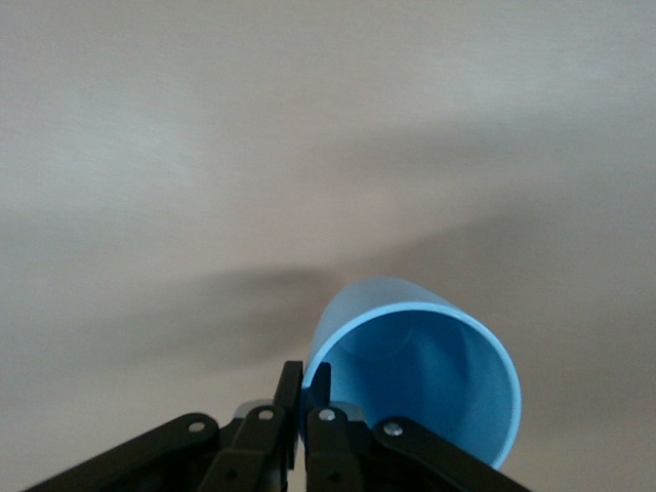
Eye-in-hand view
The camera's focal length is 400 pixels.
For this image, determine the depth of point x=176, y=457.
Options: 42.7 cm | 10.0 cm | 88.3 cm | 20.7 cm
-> 10.0 cm
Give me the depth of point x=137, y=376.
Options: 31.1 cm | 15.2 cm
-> 31.1 cm
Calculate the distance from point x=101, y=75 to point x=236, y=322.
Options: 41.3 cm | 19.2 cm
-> 19.2 cm
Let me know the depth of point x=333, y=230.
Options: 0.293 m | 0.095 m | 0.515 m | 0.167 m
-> 0.293 m
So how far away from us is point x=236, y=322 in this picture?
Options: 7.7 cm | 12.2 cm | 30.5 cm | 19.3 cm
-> 30.5 cm
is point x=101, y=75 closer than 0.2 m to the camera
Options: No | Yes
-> No
